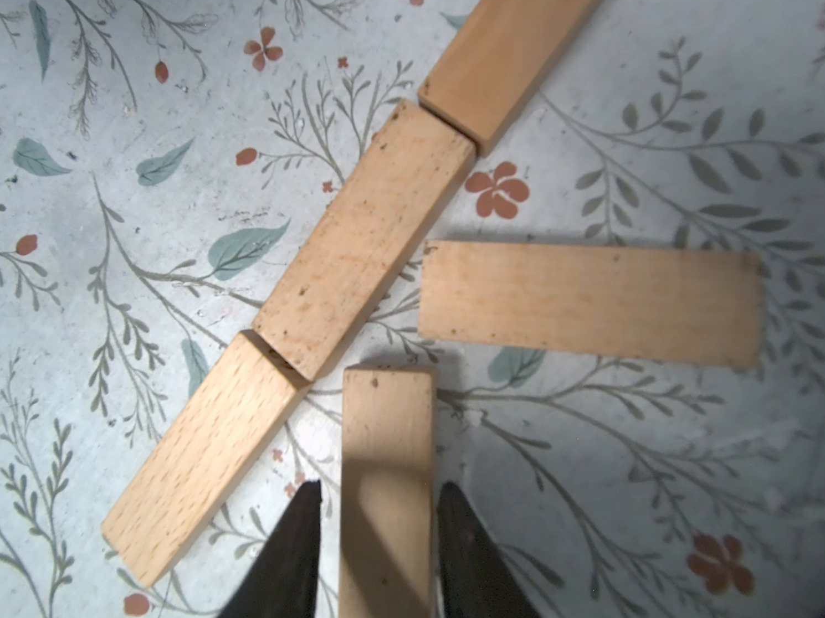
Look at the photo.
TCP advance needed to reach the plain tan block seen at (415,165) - 1.7 inches
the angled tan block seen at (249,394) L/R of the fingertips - Left
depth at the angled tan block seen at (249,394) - 4.2 inches
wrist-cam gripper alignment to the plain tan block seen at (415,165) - 0.3 inches to the right; 2.8 inches up
